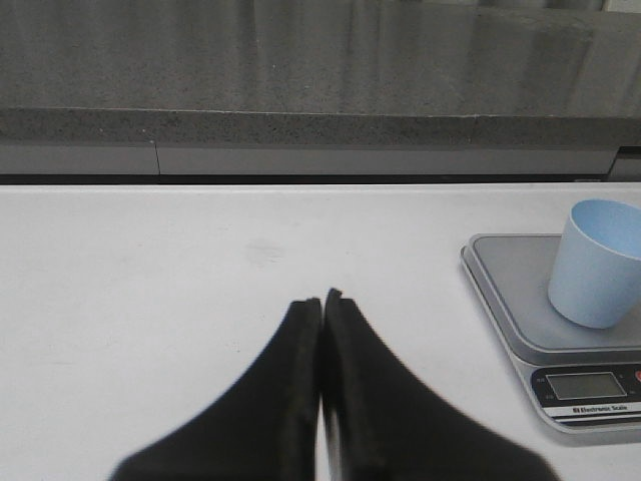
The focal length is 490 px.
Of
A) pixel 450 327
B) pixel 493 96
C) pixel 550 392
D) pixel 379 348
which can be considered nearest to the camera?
pixel 379 348

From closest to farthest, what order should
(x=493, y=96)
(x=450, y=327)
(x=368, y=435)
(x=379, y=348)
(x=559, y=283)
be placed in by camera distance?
(x=368, y=435)
(x=379, y=348)
(x=559, y=283)
(x=450, y=327)
(x=493, y=96)

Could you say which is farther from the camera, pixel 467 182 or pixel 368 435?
pixel 467 182

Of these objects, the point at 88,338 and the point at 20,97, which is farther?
the point at 20,97

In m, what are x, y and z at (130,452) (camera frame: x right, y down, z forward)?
(-0.120, 0.146, 0.315)

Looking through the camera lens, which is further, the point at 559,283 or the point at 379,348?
the point at 559,283

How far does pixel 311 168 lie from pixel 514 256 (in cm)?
24.6

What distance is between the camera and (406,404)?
0.070m

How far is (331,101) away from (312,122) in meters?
0.043

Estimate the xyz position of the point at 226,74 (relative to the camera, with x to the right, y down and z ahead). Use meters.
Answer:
(-0.115, -0.178, 0.605)

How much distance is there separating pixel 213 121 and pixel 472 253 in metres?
0.295

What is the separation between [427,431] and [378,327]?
1.198 ft

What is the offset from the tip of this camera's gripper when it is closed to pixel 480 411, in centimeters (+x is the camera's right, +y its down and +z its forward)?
(11.6, 10.6, 24.6)

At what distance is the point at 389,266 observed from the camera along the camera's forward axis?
0.485m

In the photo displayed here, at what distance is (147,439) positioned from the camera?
1.057 feet

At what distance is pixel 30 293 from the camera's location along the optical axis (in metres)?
0.415

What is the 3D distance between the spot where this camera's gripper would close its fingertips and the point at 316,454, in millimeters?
233

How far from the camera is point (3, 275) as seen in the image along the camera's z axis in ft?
1.409

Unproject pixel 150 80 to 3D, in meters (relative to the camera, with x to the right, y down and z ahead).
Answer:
(-0.194, -0.160, 0.568)

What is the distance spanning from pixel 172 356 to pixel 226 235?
0.152 metres

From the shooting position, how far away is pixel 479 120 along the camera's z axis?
22.12 inches

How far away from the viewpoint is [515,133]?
0.577 m

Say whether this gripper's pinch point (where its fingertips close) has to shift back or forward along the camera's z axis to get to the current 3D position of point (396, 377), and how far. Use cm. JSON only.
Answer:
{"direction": "back", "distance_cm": 3.8}

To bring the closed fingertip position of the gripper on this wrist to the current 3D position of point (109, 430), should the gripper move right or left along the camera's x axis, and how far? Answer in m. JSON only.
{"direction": "left", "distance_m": 0.137}

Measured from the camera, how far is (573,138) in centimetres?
58.9

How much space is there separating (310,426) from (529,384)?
1.124 ft

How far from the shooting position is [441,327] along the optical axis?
1.397 feet
